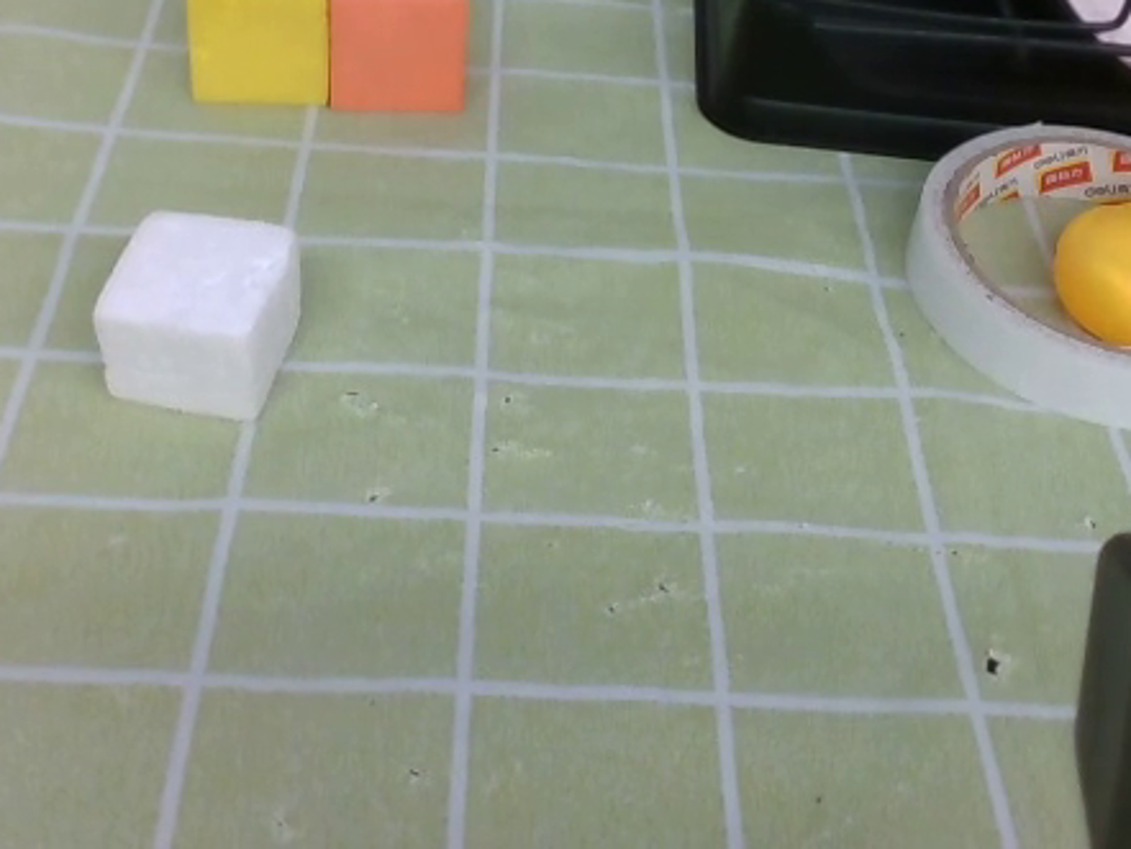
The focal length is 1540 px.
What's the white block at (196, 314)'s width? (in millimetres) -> 39 mm
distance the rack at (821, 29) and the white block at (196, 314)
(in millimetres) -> Estimated: 170 mm.
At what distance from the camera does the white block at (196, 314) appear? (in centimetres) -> Looks like 29.1 cm.
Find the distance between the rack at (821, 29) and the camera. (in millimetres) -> It's roughly 379 mm from the lens.
